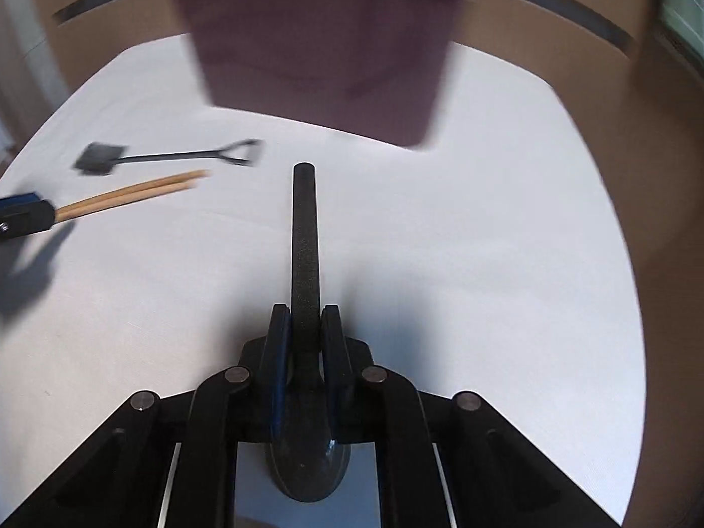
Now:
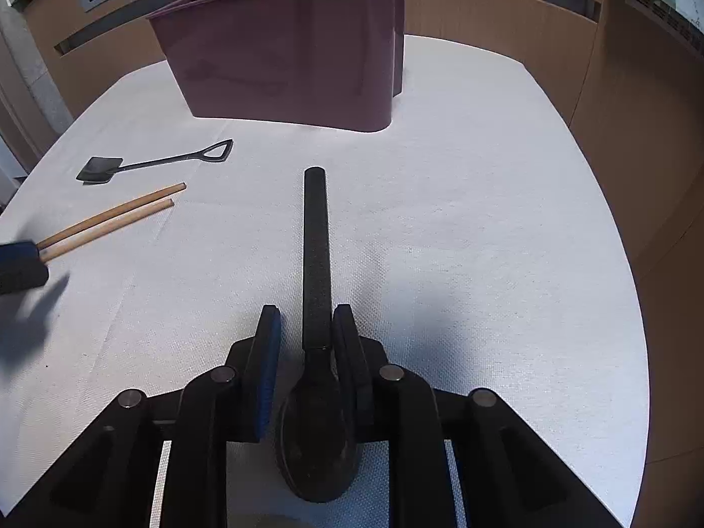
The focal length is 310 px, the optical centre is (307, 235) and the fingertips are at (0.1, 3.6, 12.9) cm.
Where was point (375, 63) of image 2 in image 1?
[424, 72]
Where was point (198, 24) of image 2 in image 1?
[231, 2]
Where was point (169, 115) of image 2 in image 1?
[181, 102]
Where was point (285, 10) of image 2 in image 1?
[332, 0]
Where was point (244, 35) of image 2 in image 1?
[283, 23]
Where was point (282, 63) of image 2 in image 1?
[320, 58]
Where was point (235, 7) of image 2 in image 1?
out of view
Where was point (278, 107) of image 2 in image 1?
[309, 106]
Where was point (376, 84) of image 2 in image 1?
[423, 95]
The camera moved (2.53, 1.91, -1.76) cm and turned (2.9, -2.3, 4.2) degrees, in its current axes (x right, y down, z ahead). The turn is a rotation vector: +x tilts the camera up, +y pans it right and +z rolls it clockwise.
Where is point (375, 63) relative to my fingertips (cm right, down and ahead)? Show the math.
In image 1: (424, 72)
Lens distortion: too large to triangulate
Estimated depth ≈ 15.7 cm
Right of the camera ≈ 4.0 cm
Down from the camera ≈ -10.0 cm
From the fingertips = (right, down, depth) - fingertips = (4.0, -10.0, 15.7) - (0.1, 3.6, 12.9) = (3.9, -13.6, 2.8) cm
Would the fingertips close on that exact spot? no
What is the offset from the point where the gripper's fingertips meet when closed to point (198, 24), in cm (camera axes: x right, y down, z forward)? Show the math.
In image 1: (231, 2)
Lens distortion: too large to triangulate
Estimated depth ≈ 16.6 cm
Right of the camera ≈ -7.4 cm
Down from the camera ≈ -14.4 cm
From the fingertips = (right, down, depth) - fingertips = (-7.4, -14.4, 16.6) - (0.1, 3.6, 12.9) = (-7.5, -18.0, 3.7) cm
Would the fingertips close on that exact spot? no
